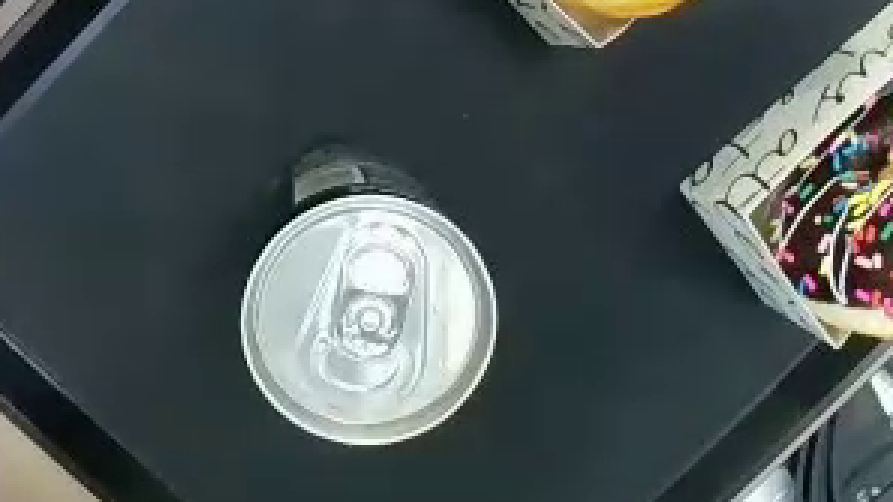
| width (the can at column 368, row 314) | 51 millimeters |
